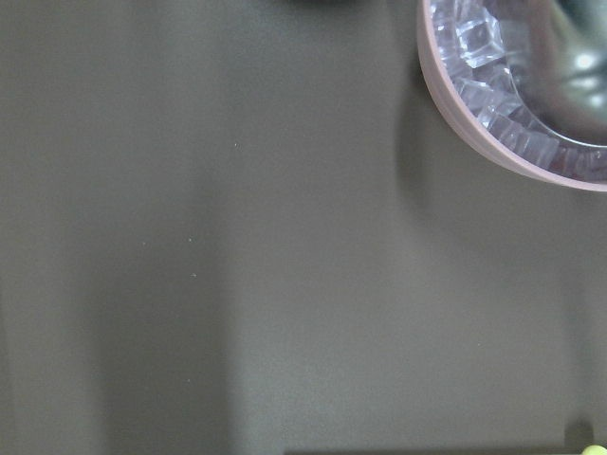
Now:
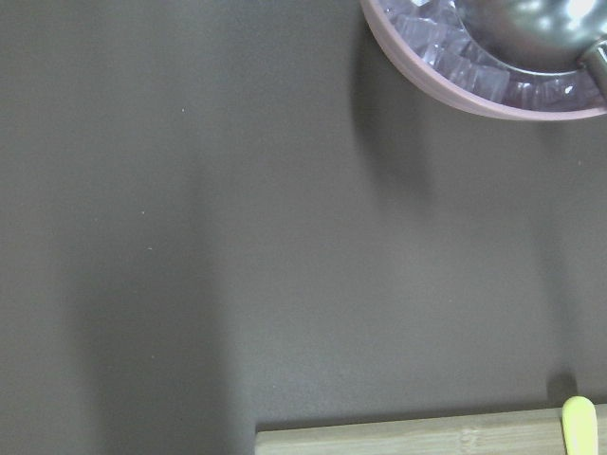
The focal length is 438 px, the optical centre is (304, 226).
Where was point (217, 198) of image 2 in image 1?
[263, 229]
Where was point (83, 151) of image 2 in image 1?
[139, 175]
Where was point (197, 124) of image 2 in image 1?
[250, 158]
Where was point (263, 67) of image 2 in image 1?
[316, 109]
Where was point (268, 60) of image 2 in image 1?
[322, 102]
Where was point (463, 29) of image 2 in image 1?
[516, 95]
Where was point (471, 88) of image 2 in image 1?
[521, 152]
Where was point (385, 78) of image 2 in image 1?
[431, 127]
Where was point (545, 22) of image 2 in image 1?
[597, 99]
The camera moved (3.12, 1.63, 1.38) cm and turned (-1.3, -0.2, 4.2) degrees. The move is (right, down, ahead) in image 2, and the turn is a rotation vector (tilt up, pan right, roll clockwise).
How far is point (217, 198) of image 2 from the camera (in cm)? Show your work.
Same point in image 1: (263, 229)
Lens distortion: small
Without the rotation = (263, 229) rotated by (1.3, 0.2, -4.2) degrees = (265, 222)
Disparity in x = 265 − 217 = 48 px
Pixels from centre = 265 − 304 = -39 px
Depth = (focal length × move right − pixels from centre × move ahead) ÷ disparity = (438 × 3.12 − (-39) × 1.38) ÷ 48 = (1366.56 − (-53.82)) ÷ 48 = 1420.38 ÷ 48 = 29.6 cm
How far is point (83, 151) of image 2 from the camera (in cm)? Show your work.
Same point in image 1: (139, 175)
Lens distortion: small
Without the rotation = (139, 175) rotated by (1.3, 0.2, -4.2) degrees = (137, 177)
Disparity in x = 137 − 83 = 54 px
Pixels from centre = 137 − 304 = -167 px
Depth = (focal length × move right − pixels from centre × move ahead) ÷ disparity = (438 × 3.12 − (-167) × 1.38) ÷ 54 = (1366.56 − (-230.46)) ÷ 54 = 1597.02 ÷ 54 = 29.6 cm
